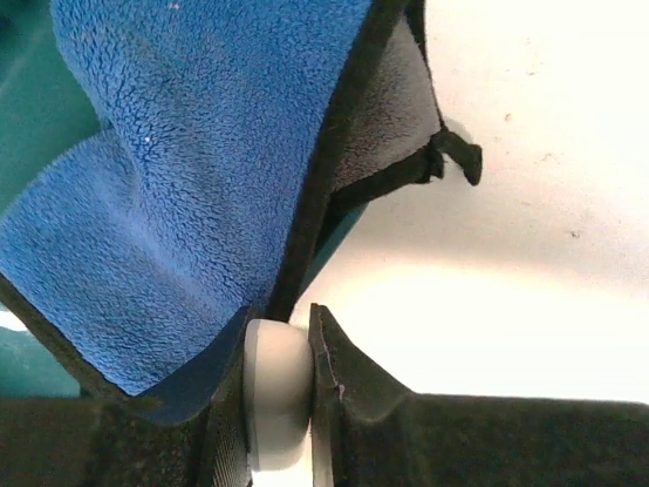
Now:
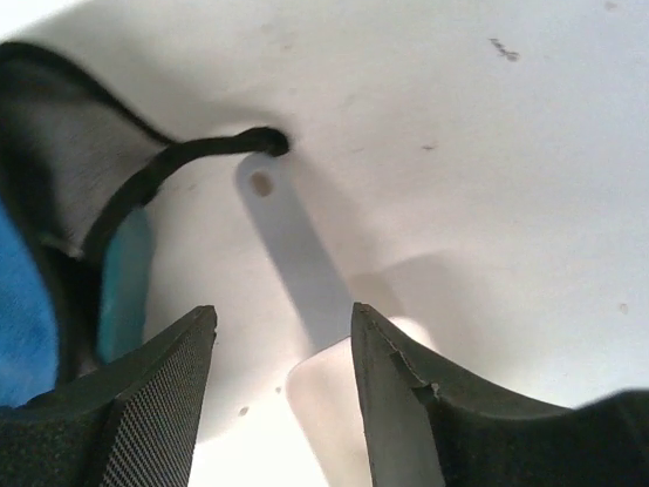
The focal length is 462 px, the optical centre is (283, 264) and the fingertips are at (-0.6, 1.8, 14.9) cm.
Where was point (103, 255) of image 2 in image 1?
[346, 213]
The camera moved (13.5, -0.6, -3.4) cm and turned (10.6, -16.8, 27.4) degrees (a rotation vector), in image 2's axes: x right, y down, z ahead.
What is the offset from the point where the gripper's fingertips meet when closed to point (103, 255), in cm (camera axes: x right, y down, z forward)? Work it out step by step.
In image 1: (346, 213)
Lens distortion: small
Without the rotation = (346, 213) rotated by (-10.6, 16.8, -27.4) degrees = (474, 237)
Parallax in x = 474 - 103 = 371 px
Pixels from centre = 474 - 283 = 191 px
Depth = (focal length * move right - pixels from centre * move ahead) / parallax = (462 * 13.5 - 191 * (-3.4)) / 371 = (6237 - (-649.4)) / 371 = 6886.4 / 371 = 18.6 cm
Right of the camera = (x - centre x) * depth / focal length = (103 - 283) * 18.6 / 462 = -7.2 cm
Down from the camera = (y - centre y) * depth / focal length = (255 - 264) * 18.6 / 462 = -0.4 cm
From the fingertips = (right, down, depth) - fingertips = (-7.2, -0.4, 18.6) - (-0.6, 1.8, 14.9) = (-6.6, -2.2, 3.7) cm
If I closed now, would that point be between the fingertips? no
